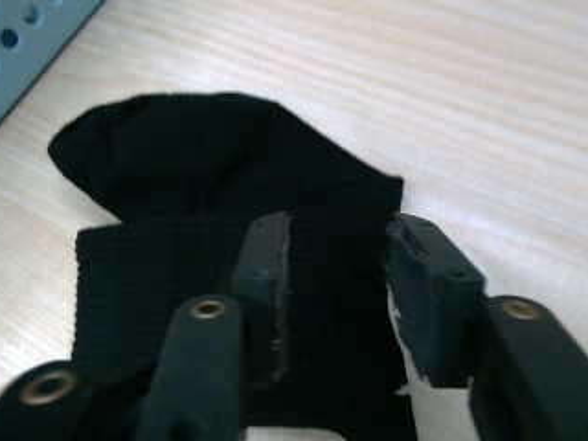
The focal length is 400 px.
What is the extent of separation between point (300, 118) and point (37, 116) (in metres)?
0.12

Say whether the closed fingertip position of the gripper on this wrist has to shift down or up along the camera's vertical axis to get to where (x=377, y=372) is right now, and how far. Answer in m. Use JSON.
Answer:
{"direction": "down", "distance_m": 0.037}

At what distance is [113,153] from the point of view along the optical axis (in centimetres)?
15.9

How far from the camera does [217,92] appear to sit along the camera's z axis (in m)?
0.18

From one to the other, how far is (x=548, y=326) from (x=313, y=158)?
11.1cm

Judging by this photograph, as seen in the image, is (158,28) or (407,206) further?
(158,28)

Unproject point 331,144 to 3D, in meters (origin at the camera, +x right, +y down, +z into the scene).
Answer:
(0.016, -0.031, 0.163)

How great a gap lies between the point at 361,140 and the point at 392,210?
3.8 centimetres

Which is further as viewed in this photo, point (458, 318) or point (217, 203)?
point (217, 203)

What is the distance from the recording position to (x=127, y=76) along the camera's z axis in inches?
7.56

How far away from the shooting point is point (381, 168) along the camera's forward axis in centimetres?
16.0

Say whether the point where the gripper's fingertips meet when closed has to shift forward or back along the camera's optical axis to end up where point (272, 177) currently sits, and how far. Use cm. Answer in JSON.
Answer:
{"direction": "forward", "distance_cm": 4.6}

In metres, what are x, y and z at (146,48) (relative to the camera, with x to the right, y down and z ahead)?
(-0.072, -0.084, 0.197)

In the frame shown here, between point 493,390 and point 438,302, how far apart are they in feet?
0.06

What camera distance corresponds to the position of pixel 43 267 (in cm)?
16.2

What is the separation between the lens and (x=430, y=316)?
0.08 m

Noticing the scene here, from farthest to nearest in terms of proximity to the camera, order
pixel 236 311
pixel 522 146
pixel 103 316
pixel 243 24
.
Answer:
pixel 243 24 > pixel 522 146 > pixel 103 316 > pixel 236 311

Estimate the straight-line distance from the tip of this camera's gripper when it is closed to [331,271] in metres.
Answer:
0.02

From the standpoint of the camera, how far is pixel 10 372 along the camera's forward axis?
14.9 cm

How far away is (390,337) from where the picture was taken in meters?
0.12

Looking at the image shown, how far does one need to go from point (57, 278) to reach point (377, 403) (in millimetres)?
130

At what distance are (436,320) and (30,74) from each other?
21.1 centimetres

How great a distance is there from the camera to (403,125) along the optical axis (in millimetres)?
166

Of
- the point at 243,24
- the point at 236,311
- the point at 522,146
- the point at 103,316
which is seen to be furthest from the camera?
the point at 243,24

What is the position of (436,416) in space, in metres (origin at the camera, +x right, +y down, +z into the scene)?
(0.045, 0.061, 0.123)

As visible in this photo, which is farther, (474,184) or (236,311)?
(474,184)

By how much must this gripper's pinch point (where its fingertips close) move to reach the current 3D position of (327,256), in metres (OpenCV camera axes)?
(0.000, 0.005, 0.021)
